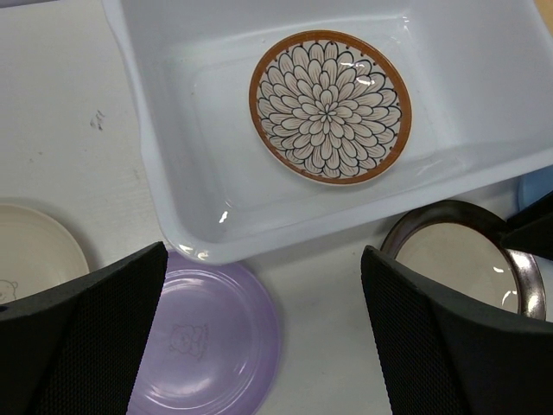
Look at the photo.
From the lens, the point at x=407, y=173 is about 44.5 cm away.
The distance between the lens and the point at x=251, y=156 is 41.9 cm.
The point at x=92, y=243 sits 37.3 cm from the camera.
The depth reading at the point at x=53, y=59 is 40.7 cm.
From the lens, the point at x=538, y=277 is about 41.1 cm away.
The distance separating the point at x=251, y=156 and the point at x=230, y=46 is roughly 15.5 cm.
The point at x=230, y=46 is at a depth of 44.3 cm.
